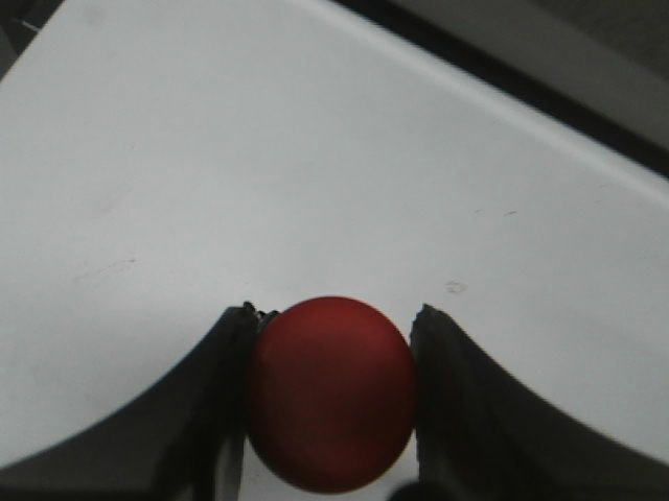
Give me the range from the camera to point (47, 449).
67 millimetres
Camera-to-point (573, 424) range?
76 millimetres
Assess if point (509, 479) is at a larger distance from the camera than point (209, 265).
no
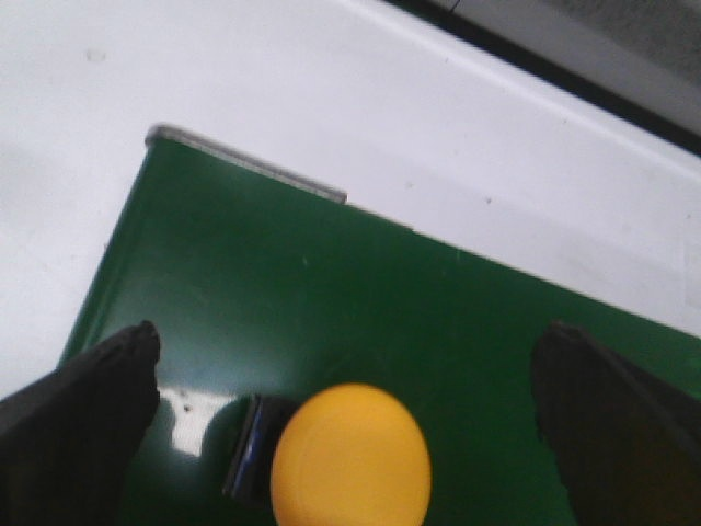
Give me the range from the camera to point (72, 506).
74 millimetres
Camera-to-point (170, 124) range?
271 millimetres
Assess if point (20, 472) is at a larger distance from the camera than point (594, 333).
no
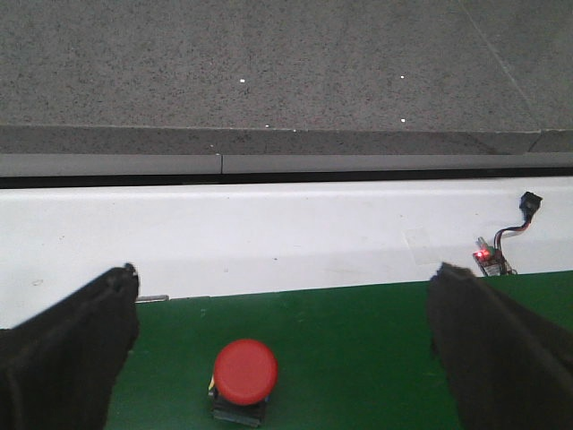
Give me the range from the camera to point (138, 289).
105 millimetres
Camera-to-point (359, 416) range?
325 millimetres
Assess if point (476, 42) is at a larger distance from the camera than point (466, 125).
yes
